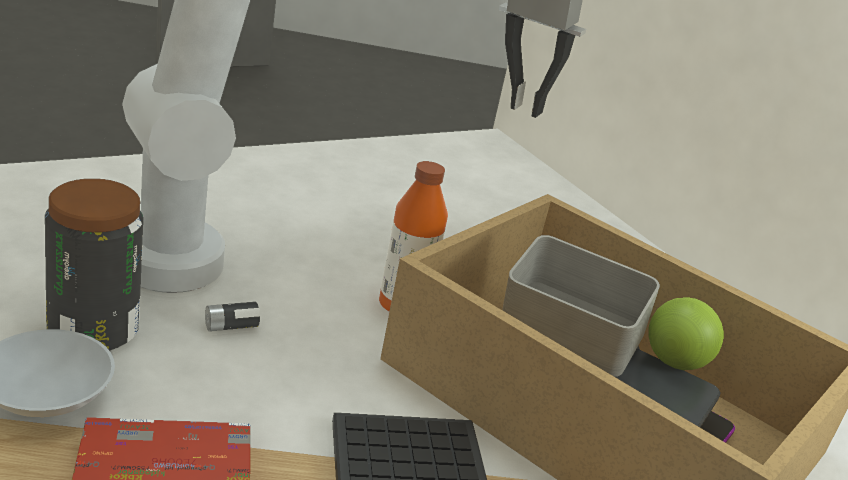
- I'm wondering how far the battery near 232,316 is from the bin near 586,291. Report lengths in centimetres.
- That's roughly 35.9 cm.
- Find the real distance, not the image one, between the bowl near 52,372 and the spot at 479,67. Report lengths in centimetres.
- Somewhere around 309.6 cm.
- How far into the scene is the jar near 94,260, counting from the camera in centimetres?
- The depth is 83.7 cm.
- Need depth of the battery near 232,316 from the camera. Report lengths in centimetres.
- Its depth is about 94.8 cm.
